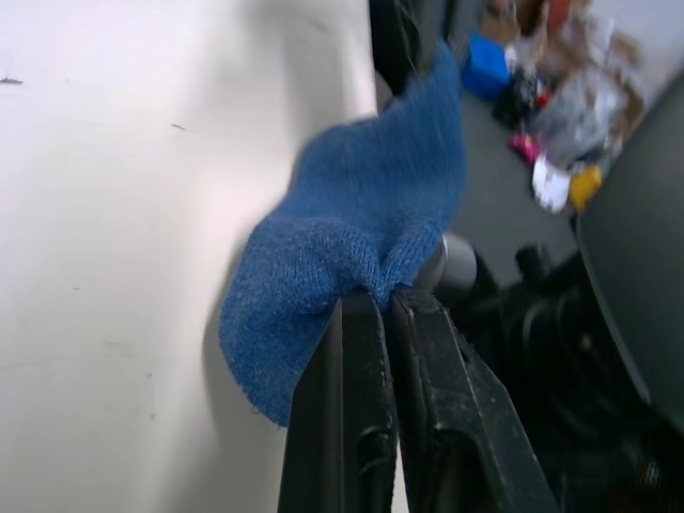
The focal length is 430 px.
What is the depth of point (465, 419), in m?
0.058
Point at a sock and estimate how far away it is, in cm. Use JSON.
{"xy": [367, 211], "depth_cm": 14.3}
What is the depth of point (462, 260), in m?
0.385
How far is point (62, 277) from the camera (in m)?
0.132
